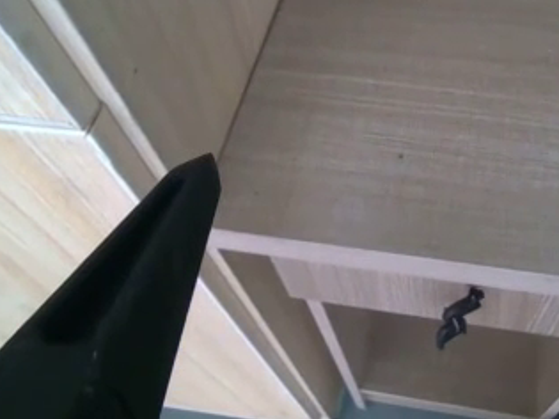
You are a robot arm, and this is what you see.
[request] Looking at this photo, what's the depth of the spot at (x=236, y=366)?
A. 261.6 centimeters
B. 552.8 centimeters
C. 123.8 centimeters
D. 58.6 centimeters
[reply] D.
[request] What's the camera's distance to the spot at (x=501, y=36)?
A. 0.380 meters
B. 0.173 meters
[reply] A.
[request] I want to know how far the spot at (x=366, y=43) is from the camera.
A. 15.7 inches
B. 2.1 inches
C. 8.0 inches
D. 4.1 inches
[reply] A.
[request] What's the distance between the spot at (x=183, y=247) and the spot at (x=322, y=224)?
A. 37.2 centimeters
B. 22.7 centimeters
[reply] B.
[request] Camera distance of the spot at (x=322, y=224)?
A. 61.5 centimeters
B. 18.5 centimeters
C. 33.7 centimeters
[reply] C.
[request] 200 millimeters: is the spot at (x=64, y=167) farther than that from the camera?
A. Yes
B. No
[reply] A.
